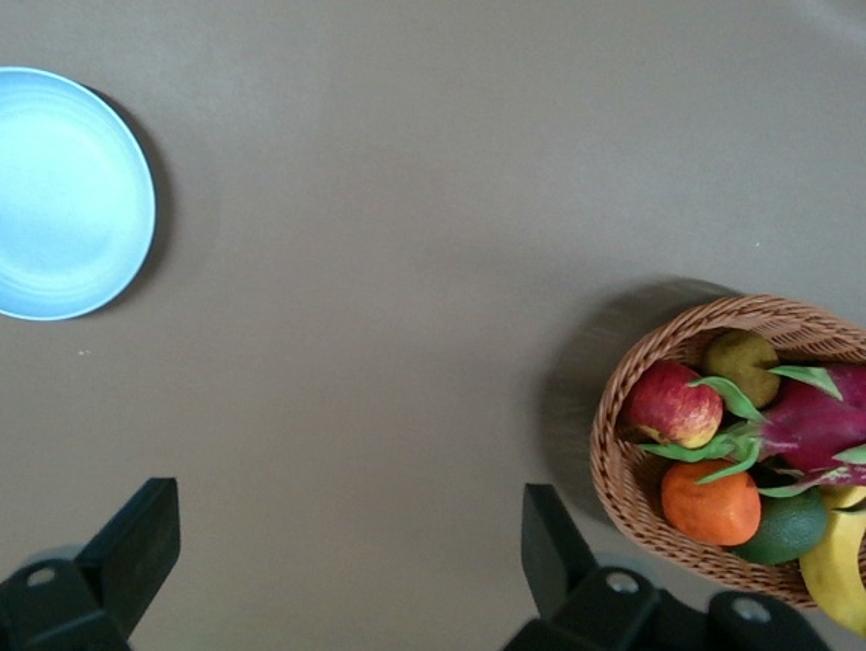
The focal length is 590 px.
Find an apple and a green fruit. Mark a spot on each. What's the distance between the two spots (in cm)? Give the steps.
Apple: at (666, 410), depth ≈ 45.1 cm
Green fruit: at (791, 530), depth ≈ 48.3 cm
Difference across the image ≈ 16.1 cm
Depth difference = 48.3 - 45.1 = 3.2 cm
Total distance = √(difference across the image² + depth difference²) = √(16.1² + 3.2²) = 16.4 cm
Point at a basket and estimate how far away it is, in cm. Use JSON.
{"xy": [803, 333], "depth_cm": 47.1}
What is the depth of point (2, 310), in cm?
48.4
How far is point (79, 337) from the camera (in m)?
0.514
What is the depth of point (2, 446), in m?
0.535
